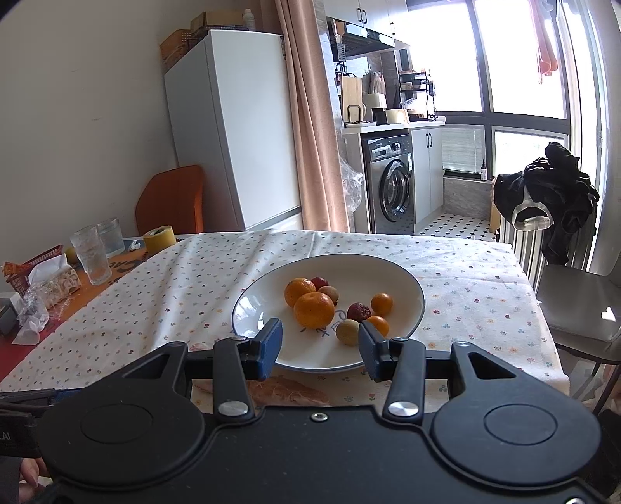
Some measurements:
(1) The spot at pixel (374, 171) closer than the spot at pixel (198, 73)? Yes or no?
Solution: No.
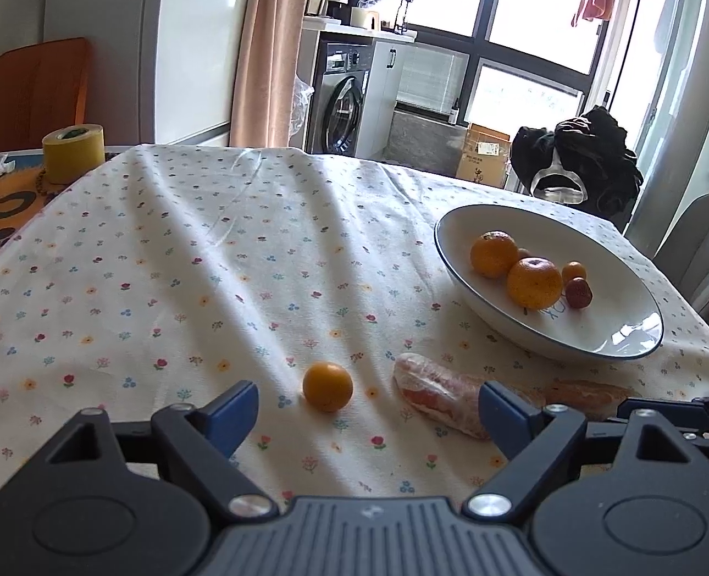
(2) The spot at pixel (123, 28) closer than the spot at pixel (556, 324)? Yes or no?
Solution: No.
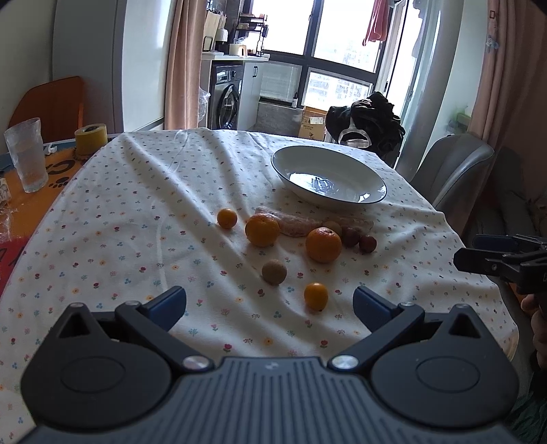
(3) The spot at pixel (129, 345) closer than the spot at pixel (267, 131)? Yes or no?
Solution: Yes.
